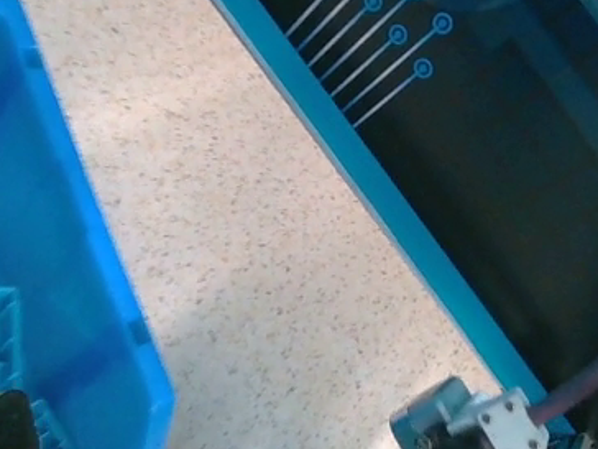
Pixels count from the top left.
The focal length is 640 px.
Q: Work out how far the point at (x=418, y=214) is from the camera's viewpoint.
[A] 110.0 cm [B] 356.8 cm [C] 61.0 cm [D] 198.1 cm
A: [C]
Q: Work out how far the point at (x=314, y=382) is from the camera's viewpoint.
[A] 10.8 cm [B] 22.0 cm [C] 5.3 cm [D] 44.7 cm
A: [D]
Q: Work out how far the point at (x=544, y=344) is from the camera's viewpoint.
[A] 105.5 cm [B] 58.5 cm
A: [B]
Q: Work out how far the point at (x=66, y=97) is from the camera's viewpoint.
[A] 43.1 cm [B] 26.9 cm
A: [A]
Q: Work out how far the point at (x=337, y=112) is from the camera's viewpoint.
[A] 31.0 cm [B] 15.7 cm [C] 61.2 cm
A: [C]
